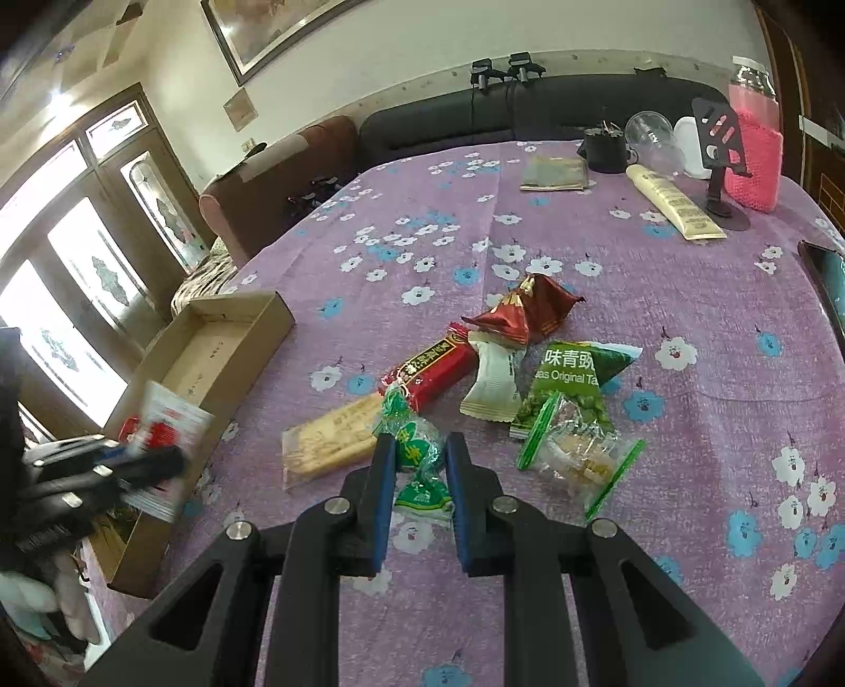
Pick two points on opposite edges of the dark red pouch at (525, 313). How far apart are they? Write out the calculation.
Actual size ≈ 3.2 cm
Endpoints: (511, 291), (542, 338)
Size in pixels = √((542 − 511)² + (338 − 291)²) = 56 px
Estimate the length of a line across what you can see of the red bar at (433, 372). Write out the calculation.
Actual size ≈ 2.5 cm
Endpoints: (418, 354), (447, 389)
Size in pixels = √((447 − 418)² + (389 − 354)²) = 45 px
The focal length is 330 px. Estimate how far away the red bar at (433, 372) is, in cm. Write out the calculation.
Distance from the camera = focal length × actual size ÷ size in pixels = 330 × 2.5 ÷ 45 = 18.3 cm
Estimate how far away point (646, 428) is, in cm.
12.7
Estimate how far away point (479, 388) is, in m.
0.155
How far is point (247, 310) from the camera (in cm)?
30.0
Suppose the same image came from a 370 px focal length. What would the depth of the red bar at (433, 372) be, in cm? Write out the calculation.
Distance from the camera = focal length × actual size ÷ size in pixels = 370 × 2.5 ÷ 45 = 20.6 cm
